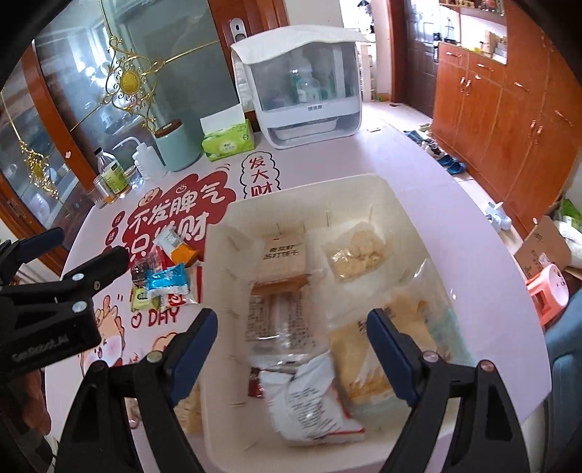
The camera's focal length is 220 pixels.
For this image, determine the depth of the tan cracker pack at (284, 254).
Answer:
28.3 centimeters
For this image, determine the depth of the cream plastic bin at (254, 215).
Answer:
30.6 centimeters
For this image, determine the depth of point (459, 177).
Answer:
135.2 centimeters
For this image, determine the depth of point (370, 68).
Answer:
213.9 centimeters
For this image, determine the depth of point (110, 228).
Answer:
48.7 centimeters
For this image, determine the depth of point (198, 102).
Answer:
51.7 centimeters
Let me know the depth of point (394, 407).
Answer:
18.3 centimeters
